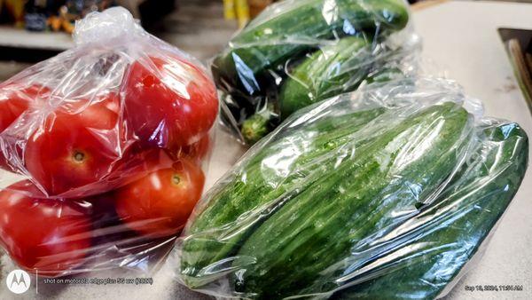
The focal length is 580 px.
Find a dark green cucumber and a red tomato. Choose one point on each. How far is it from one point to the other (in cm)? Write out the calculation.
Dark green cucumber: pixel (262, 190), depth: about 38.5 cm
Red tomato: pixel (74, 146), depth: about 38.5 cm
Difference across the image: about 12.9 cm
Depth difference = 38.5 - 38.5 = 0.0 cm
Total distance = sqrt(difference across the image^2 + depth difference^2) = sqrt(12.9^2 + 0.0^2) = 12.9 cm
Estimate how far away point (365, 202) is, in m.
0.361
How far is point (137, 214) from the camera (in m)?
0.406
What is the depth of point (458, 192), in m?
0.385
